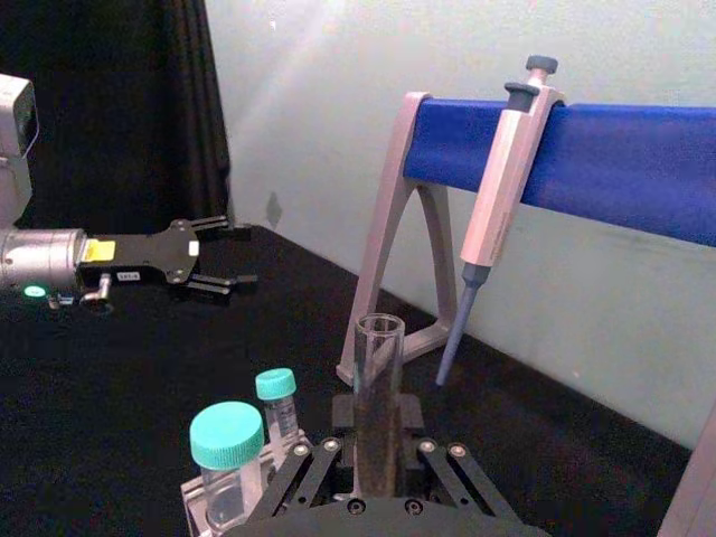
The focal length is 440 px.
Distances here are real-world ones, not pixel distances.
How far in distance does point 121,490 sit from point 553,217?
0.428 metres

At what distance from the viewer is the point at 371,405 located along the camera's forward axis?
5.61 inches

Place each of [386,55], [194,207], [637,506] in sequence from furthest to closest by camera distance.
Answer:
1. [194,207]
2. [386,55]
3. [637,506]

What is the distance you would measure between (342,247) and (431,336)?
26.4 cm

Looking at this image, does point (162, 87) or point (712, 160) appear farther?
point (162, 87)

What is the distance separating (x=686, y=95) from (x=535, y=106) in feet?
0.451

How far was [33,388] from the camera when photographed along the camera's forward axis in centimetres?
42.9

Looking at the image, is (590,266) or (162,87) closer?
(590,266)

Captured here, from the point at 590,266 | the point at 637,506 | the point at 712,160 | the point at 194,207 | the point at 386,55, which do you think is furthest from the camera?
the point at 194,207

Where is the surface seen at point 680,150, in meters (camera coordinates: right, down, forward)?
(0.171, -0.062, 0.229)

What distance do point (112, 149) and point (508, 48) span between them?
2.524 feet

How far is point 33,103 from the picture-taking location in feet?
1.014

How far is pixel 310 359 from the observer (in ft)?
1.574

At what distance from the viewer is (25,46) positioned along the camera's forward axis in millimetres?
734

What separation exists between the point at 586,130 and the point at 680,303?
182 mm

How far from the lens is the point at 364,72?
0.576 meters

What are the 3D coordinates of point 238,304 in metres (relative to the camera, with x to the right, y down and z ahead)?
(-0.158, 0.049, 0.600)

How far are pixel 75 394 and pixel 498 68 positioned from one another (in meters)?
0.516

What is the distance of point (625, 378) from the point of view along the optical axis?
1.297ft

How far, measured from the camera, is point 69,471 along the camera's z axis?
0.336m

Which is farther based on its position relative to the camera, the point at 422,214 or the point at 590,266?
the point at 422,214

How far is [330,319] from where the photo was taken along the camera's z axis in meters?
0.561

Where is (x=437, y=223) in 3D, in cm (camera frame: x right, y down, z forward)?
(8.3, -4.6, 44.2)
